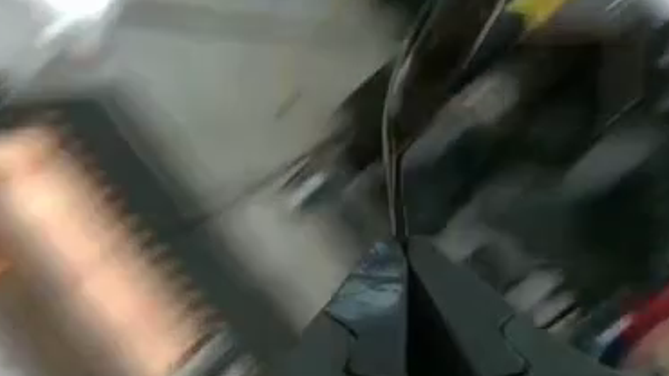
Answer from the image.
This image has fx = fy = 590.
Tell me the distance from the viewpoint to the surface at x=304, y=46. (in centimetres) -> 444.7 cm.
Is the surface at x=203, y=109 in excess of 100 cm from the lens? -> Yes.
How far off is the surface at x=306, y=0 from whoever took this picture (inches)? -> 170.4 in.
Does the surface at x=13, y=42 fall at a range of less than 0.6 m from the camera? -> No.
